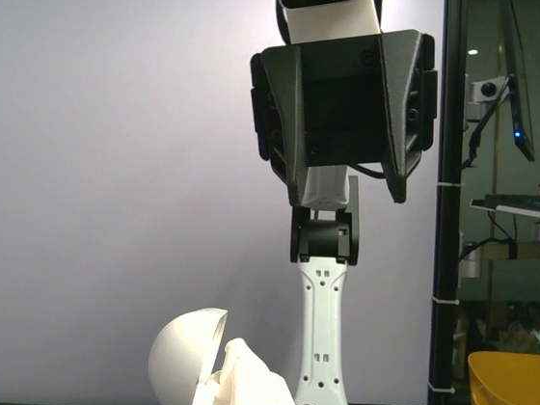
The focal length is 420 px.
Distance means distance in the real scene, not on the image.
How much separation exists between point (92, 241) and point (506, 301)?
274.5cm

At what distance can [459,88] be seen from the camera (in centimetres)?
73.9

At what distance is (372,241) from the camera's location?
30.53 inches

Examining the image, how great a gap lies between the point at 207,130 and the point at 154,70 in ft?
0.48

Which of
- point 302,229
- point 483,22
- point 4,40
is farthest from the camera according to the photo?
point 483,22

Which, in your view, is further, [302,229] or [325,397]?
[302,229]

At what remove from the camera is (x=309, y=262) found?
535 mm

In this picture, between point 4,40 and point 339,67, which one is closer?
point 339,67

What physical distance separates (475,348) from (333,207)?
8.828 ft

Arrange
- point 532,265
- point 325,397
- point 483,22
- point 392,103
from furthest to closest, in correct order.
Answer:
point 532,265 → point 483,22 → point 325,397 → point 392,103

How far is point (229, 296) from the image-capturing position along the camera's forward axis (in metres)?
0.77

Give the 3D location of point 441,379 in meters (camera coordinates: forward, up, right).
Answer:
(0.766, -0.317, 0.305)

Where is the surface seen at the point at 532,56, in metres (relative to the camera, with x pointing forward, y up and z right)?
(2.477, 0.839, 1.503)

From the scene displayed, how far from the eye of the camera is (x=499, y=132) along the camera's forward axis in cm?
251.0

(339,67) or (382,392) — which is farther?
(382,392)

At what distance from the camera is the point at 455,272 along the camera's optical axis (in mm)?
750

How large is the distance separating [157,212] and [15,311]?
13.23 inches

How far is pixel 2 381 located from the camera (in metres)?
0.77

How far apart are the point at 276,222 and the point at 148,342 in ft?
1.08

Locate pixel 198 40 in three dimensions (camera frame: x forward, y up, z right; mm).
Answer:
(759, 297, -132)

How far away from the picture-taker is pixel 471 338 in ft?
9.03

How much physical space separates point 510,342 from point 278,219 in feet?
8.65

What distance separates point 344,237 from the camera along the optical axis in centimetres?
55.3
